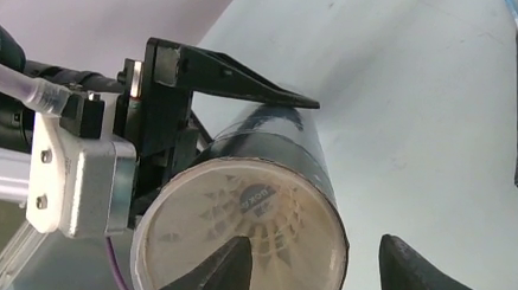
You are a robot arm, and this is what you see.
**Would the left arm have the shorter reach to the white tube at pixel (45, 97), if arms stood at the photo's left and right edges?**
Yes.

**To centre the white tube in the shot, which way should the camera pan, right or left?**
Left.

